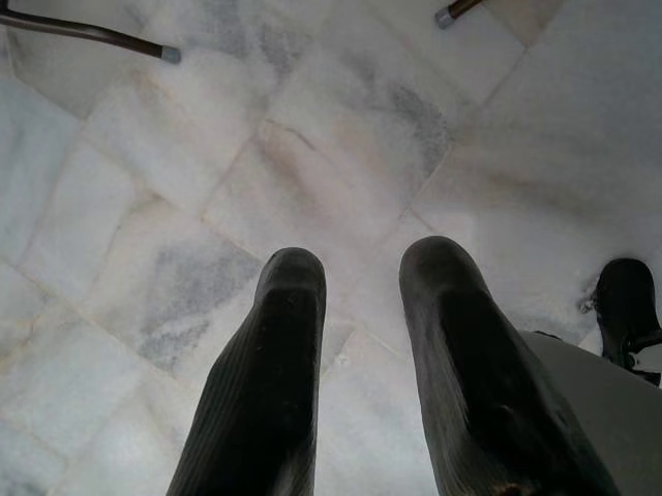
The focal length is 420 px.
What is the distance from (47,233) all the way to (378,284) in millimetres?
589

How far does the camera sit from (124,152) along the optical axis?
0.717m

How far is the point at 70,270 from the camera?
0.733 m

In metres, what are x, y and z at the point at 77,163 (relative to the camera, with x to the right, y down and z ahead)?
(-0.449, -0.149, 0.732)

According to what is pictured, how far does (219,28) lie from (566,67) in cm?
54.5

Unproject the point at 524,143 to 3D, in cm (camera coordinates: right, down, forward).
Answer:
(28.2, -15.6, 61.6)

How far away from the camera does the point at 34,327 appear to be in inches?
29.29

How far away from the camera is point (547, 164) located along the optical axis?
61.1 centimetres

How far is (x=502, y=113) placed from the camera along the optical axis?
0.620m

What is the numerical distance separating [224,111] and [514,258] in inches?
20.16

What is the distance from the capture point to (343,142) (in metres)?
0.658

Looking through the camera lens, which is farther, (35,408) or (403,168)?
(35,408)

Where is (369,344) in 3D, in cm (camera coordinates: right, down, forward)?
(5.7, 15.0, 65.5)

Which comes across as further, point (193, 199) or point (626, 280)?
point (193, 199)

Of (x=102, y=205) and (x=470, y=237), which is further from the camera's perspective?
(x=102, y=205)

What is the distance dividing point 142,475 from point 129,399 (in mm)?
132

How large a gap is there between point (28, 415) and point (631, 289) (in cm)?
99.8

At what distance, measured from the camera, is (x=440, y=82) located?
2.081 feet

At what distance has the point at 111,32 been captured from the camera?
63.2cm

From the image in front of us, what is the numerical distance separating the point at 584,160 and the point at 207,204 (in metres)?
0.582

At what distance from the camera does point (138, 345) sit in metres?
0.714
